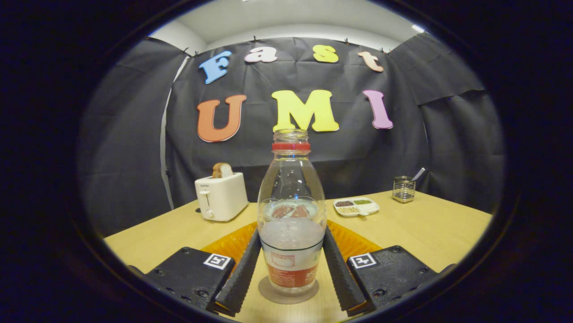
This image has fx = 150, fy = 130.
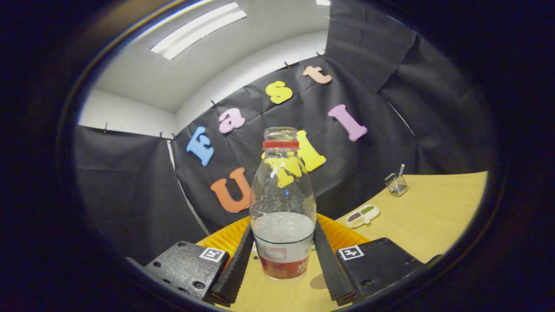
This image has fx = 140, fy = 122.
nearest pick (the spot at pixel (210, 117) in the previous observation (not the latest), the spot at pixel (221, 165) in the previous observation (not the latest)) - the spot at pixel (221, 165) in the previous observation (not the latest)
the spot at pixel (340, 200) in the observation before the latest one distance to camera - 54 cm
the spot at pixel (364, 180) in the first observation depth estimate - 70 cm
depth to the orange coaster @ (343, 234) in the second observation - 9 cm
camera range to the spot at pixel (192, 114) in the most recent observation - 130 cm
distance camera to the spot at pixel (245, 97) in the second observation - 110 cm
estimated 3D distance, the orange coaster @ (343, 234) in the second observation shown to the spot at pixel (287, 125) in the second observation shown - 94 cm
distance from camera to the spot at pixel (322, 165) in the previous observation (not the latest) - 69 cm
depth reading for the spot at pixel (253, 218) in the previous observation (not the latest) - 46 cm
